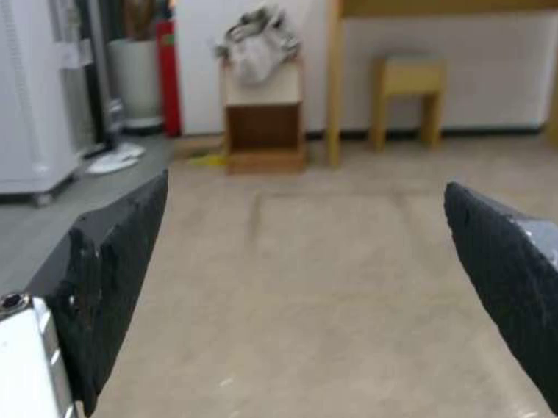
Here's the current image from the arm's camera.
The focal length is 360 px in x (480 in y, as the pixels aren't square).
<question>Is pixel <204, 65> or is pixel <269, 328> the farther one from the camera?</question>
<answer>pixel <204, 65></answer>
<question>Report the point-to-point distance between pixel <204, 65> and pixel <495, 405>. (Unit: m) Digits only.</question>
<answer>1.95</answer>
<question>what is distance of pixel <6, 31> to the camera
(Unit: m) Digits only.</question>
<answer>1.38</answer>
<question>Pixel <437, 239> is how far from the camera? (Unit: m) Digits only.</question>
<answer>1.26</answer>
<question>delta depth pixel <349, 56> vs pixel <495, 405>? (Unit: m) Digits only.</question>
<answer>1.37</answer>
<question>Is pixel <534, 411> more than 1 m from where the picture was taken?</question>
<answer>No</answer>
